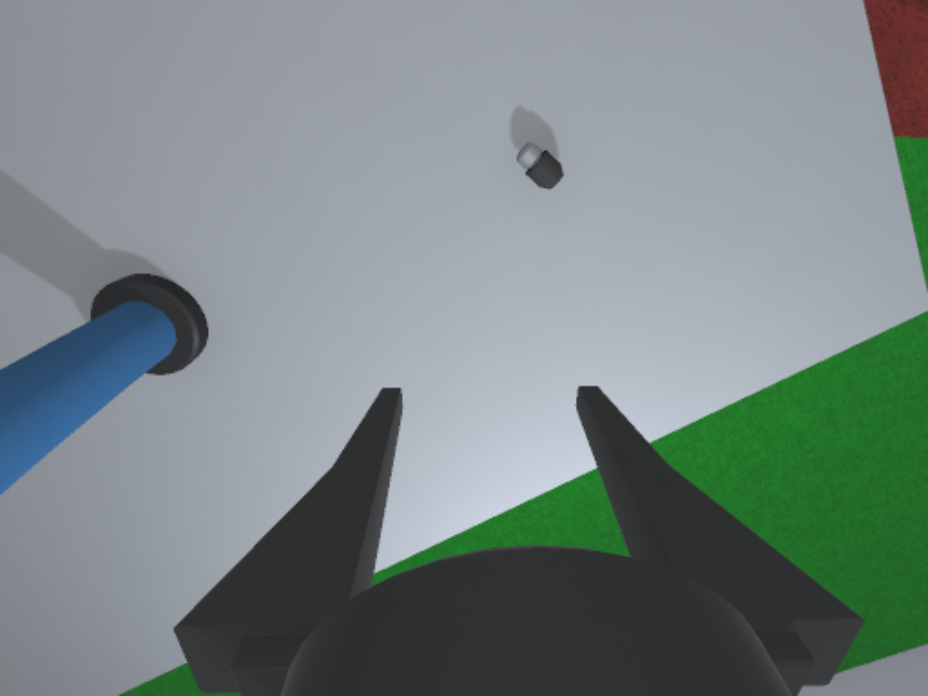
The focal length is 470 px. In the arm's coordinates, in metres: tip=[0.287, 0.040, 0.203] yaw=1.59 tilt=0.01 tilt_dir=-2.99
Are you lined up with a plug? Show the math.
Plug: pixel (541, 165)
Where the gripper would land: (472, 242)
Error right in the picture ≈ 0.050 m
Error up in the picture ≈ 0.062 m
Picture right, in the arm's axes = (cos(yaw), sin(yaw)) = (cos(1.59), sin(1.59)) = (-0.019, 1.000)
Picture up, in the arm's axes = (-sin(yaw), cos(yaw)) = (-1.000, -0.019)
Move = error right × picture right + error up × picture up = 0.050 × (-0.019, 1.000) + 0.062 × (-1.000, -0.019) = (-0.063, 0.049) m
New position = tip + move = (0.287, 0.040) + (-0.063, 0.049) = (0.224, 0.089) m
Length of the move = √((-0.063)² + 0.049²) = 0.080 m
Lined up (within 0.02 m)? 0.080 ≥ 0.02, so no
